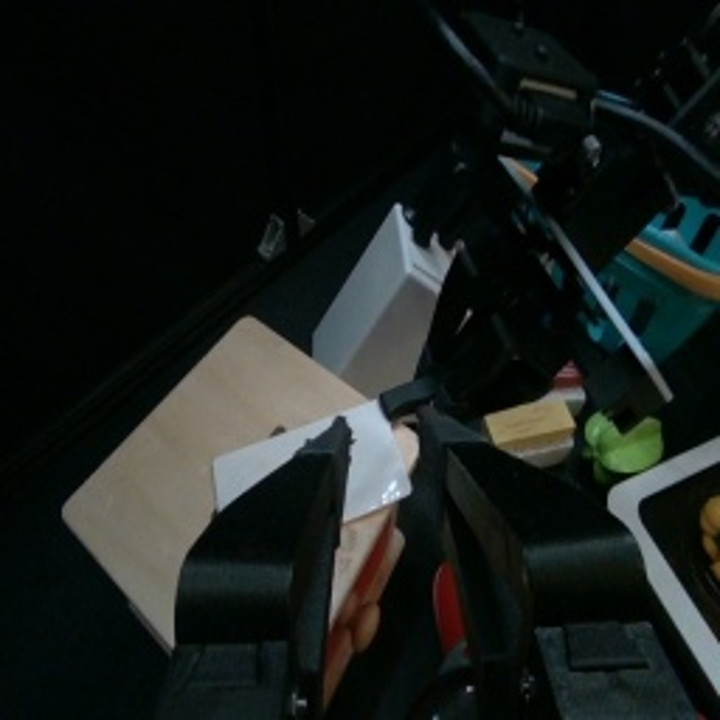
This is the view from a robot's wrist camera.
Depth to point (12, 532), please. [cm]

36.9 centimeters

Tell me how far it is between point (12, 532) and point (136, 350). [cm]

16.0 centimeters

Point (158, 549) is how far from the camera? [cm]

23.6 centimeters

how far apart point (71, 437) and point (324, 29)
[cm]

41.1 centimeters

Any idea how far point (158, 549) is from point (296, 232)? [cm]

37.8 centimeters

